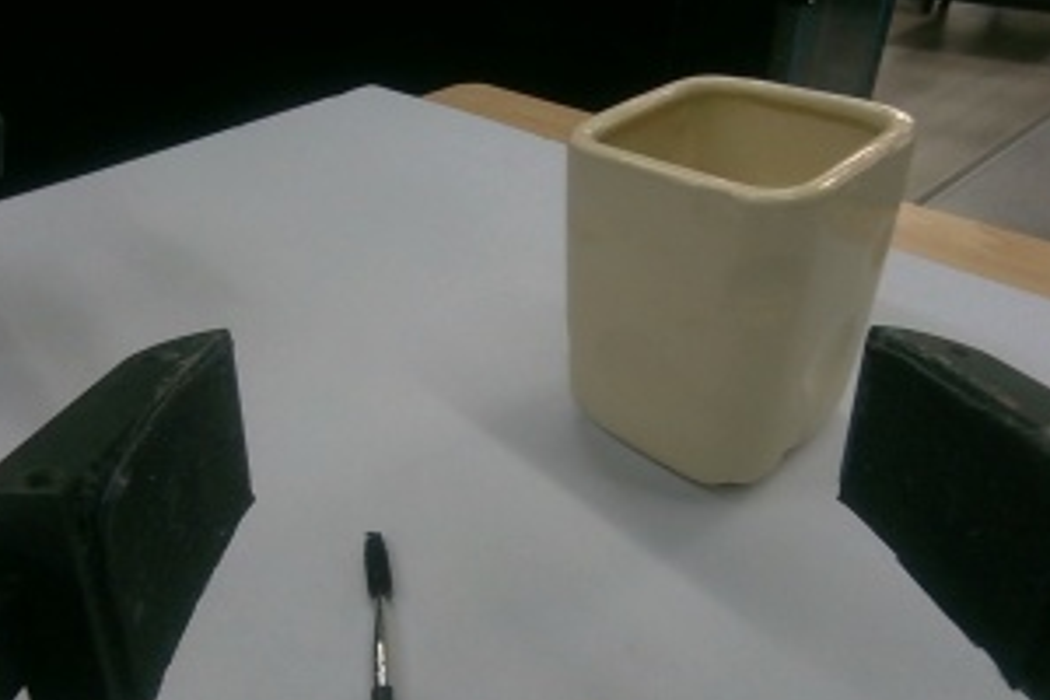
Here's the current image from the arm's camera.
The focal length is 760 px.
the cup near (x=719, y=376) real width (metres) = 0.097
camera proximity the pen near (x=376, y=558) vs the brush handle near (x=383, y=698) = brush handle
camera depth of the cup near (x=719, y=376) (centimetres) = 22.2
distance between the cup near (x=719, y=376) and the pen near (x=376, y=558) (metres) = 0.118
